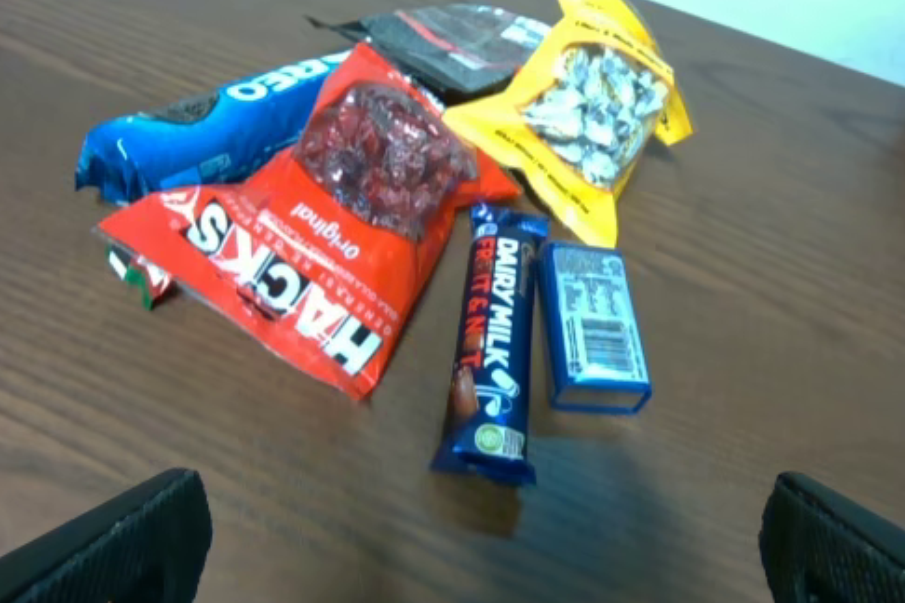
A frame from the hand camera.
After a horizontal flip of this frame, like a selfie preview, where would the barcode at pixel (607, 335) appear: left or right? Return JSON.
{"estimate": "left"}
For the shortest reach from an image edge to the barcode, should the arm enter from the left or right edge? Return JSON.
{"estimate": "right"}
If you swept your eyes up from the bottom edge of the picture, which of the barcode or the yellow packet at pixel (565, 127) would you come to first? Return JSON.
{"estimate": "the barcode"}
